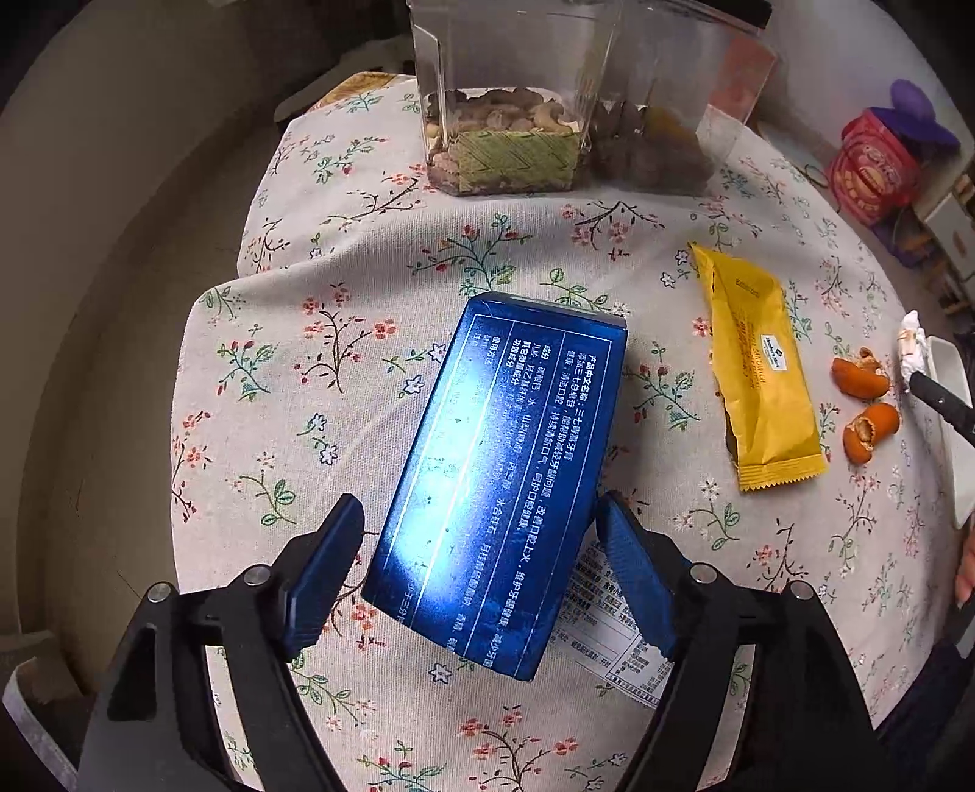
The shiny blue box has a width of six centimetres.
